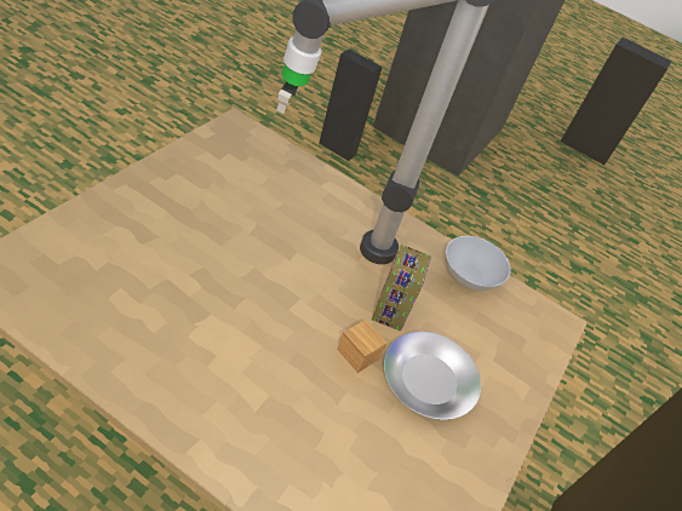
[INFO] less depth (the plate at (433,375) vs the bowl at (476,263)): plate
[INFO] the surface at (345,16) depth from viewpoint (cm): 112
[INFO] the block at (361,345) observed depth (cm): 124
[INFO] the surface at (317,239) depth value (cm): 150
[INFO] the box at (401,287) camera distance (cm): 127
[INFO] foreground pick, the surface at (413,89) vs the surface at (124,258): surface at (124,258)
